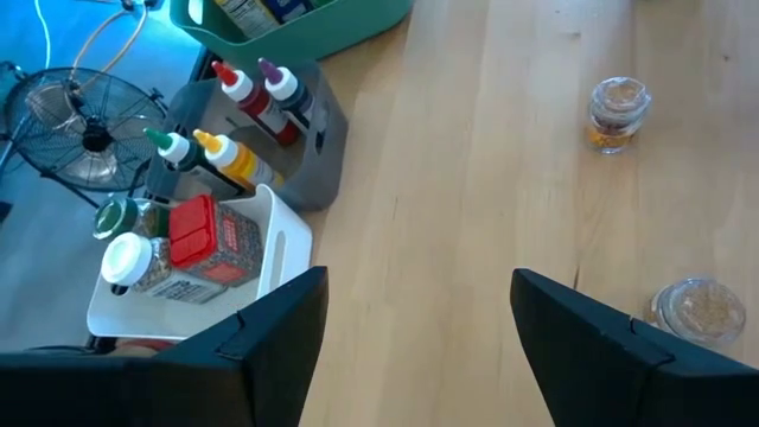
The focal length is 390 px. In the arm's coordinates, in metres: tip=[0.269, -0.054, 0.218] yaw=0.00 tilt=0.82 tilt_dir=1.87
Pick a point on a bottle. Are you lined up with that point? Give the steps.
Bottle: pixel (254, 101)
Spot straight below the gripper: (483, 354)
Offset right in the image ≈ -0.196 m
Offset up in the image ≈ 0.244 m
Image right, in the arm's axes = (cos(yaw), sin(yaw)) = (cos(0.00), sin(0.00)) = (1.000, 0.000)
Image up, in the arm's axes = (-sin(yaw), cos(yaw)) = (0.000, 1.000)
Move = offset right × image right + offset up × image up = -0.196 × (1.000, 0.000) + 0.244 × (0.000, 1.000) = (-0.196, 0.244) m
Goal = tip + move = (0.269, -0.054) + (-0.196, 0.244) = (0.073, 0.190) m
Length of the move = √((-0.196)² + 0.244²) = 0.313 m
Lined up (within 0.02 m)? 0.313 ≥ 0.02, so no
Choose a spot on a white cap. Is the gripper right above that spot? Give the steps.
White cap: pixel (127, 256)
Spot straight below the gripper: (483, 354)
Offset right in the image ≈ -0.271 m
Offset up in the image ≈ 0.074 m
Image right, in the arm's axes = (cos(yaw), sin(yaw)) = (cos(0.00), sin(0.00)) = (1.000, 0.000)
Image up, in the arm's axes = (-sin(yaw), cos(yaw)) = (0.000, 1.000)
Move = offset right × image right + offset up × image up = -0.271 × (1.000, 0.000) + 0.074 × (0.000, 1.000) = (-0.271, 0.074) m
Goal = tip + move = (0.269, -0.054) + (-0.271, 0.074) = (-0.002, 0.020) m
Length of the move = √((-0.271)² + 0.074²) = 0.281 m
Lined up (within 0.02 m)? 0.281 ≥ 0.02, so no
